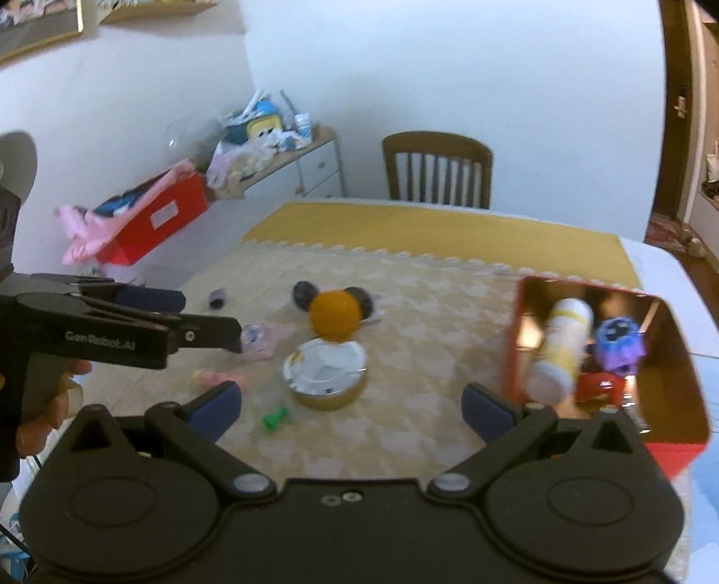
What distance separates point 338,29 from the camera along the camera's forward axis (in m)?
0.983

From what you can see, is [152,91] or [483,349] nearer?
[483,349]

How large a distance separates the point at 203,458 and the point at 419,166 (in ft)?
4.162

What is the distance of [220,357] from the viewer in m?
0.360

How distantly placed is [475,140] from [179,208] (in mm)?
877

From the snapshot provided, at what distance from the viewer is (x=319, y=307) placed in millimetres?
340

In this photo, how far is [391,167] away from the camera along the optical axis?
1240 millimetres

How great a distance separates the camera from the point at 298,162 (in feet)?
3.450

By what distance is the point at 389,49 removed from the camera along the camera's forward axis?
3.222 ft

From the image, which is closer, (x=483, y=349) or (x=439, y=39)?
(x=483, y=349)

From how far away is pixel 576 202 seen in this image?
1.044 meters

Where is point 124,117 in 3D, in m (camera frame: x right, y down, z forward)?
(-0.673, -0.515, 0.713)

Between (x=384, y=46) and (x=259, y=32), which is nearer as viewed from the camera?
(x=384, y=46)

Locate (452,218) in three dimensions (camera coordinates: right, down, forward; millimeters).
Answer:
(159, -125, 555)

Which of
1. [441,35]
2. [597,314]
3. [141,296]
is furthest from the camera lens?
[441,35]

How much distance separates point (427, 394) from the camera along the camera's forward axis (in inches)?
11.43

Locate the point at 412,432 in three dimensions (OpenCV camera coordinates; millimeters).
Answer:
(44, 116, 261)

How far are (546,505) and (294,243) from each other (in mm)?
546

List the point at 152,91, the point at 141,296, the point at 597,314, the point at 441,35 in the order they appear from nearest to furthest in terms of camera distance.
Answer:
the point at 141,296 < the point at 597,314 < the point at 152,91 < the point at 441,35

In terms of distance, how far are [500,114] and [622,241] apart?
0.747 metres

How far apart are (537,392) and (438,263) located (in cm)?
24.8

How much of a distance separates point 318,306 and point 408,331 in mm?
100

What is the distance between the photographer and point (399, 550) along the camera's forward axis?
39 mm
